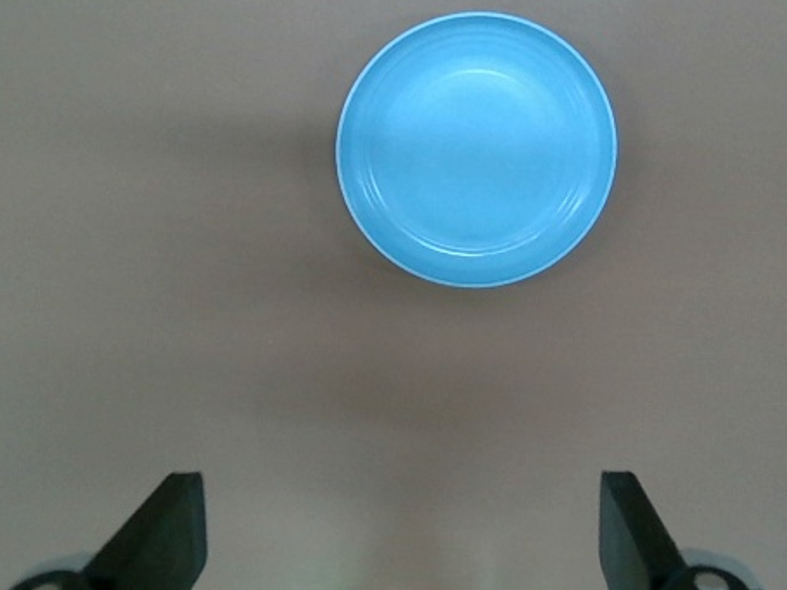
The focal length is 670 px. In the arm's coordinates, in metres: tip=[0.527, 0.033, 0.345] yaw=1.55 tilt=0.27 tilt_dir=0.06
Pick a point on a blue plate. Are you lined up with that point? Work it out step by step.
Blue plate: at (476, 149)
Where the gripper would land: (420, 151)
Offset right in the image ≈ 0.041 m
Offset up in the image ≈ 0.000 m
Image right, in the arm's axes = (cos(yaw), sin(yaw)) = (cos(1.55), sin(1.55)) = (0.021, 1.000)
Image up, in the arm's axes = (-sin(yaw), cos(yaw)) = (-1.000, 0.021)
Move = offset right · image right + offset up · image up = 0.041 · (0.021, 1.000) + 0.000 · (-1.000, 0.021) = (0.001, 0.041) m
New position = tip + move = (0.527, 0.033) + (0.001, 0.041) = (0.528, 0.074) m
Length of the move = √(0.001² + 0.041²) = 0.041 m
Lined up (within 0.02 m)? 0.041 ≥ 0.02, so no
